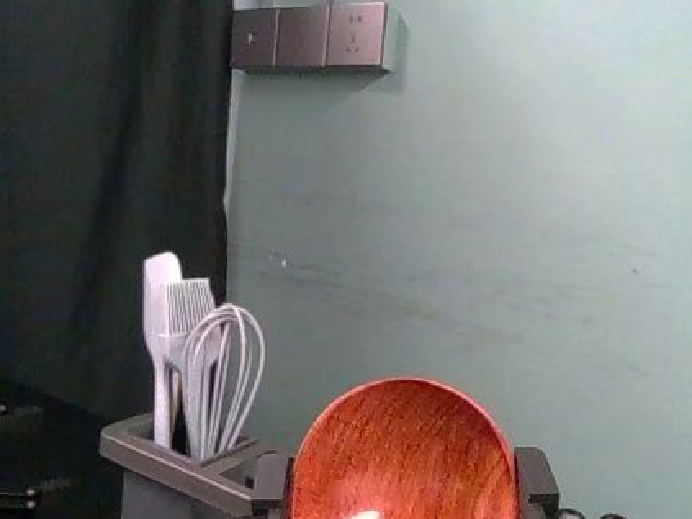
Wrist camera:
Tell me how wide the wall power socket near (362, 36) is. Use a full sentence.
The breadth of the wall power socket near (362, 36) is about 0.089 meters.
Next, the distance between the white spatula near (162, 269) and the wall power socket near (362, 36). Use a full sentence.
The 3D distance between the white spatula near (162, 269) and the wall power socket near (362, 36) comes to 0.569 meters.
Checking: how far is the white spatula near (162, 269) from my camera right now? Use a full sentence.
From where the picture was taken, the white spatula near (162, 269) is about 0.395 meters away.
